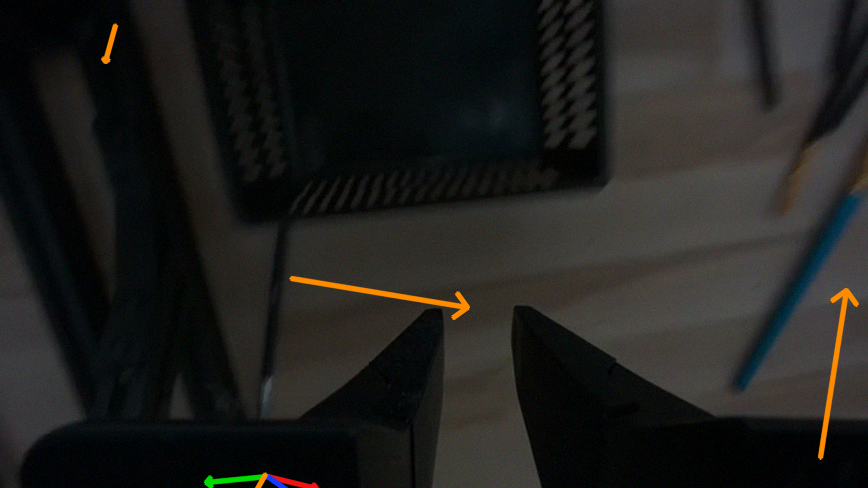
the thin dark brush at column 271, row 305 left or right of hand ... Left
